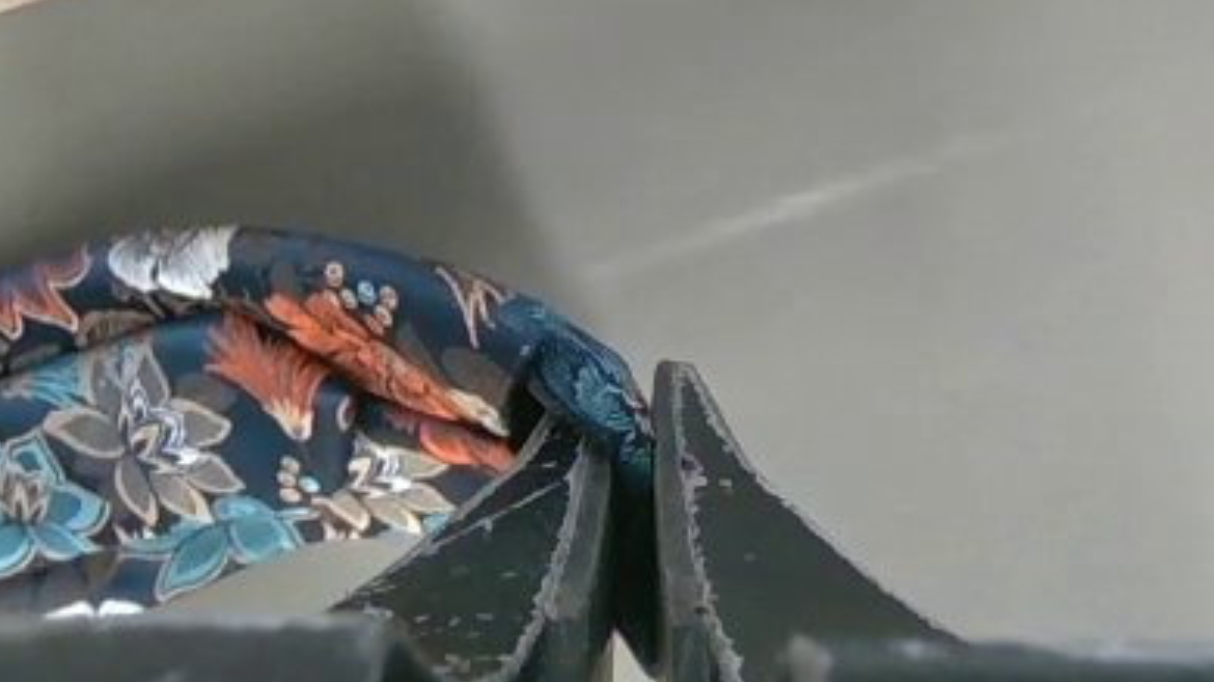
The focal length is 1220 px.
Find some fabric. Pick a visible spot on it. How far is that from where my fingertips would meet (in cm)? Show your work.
Where the fingertips would meet: pixel (638, 391), depth ≈ 14.9 cm
Fabric: pixel (160, 409), depth ≈ 17.4 cm
Forward = object depth − fingertip depth = 17.4 − 14.9 = 2.5 cm
Right of the fingertips ≈ -6.9 cm
Down from the fingertips ≈ 0.6 cm
Distance = √(forward² + right² + down²) = √(2.5² + (-6.9)² + 0.6²) = 7.4 cm
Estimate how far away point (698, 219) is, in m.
0.222
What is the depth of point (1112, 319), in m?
0.237
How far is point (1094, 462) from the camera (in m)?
0.243
